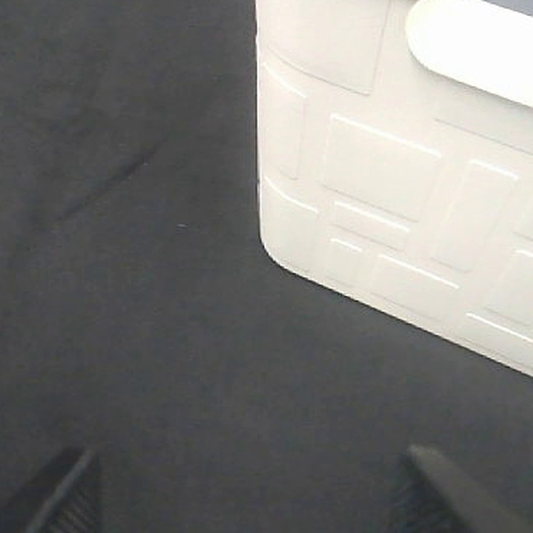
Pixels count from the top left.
Operator: How far from the camera would you say the white basket at column 476, row 237 is?
Robot: Its depth is about 29.6 centimetres.
Operator: Is the pointing axis of your fingers within 4 centimetres of the white basket at column 476, row 237? (Y/N)
Robot: N
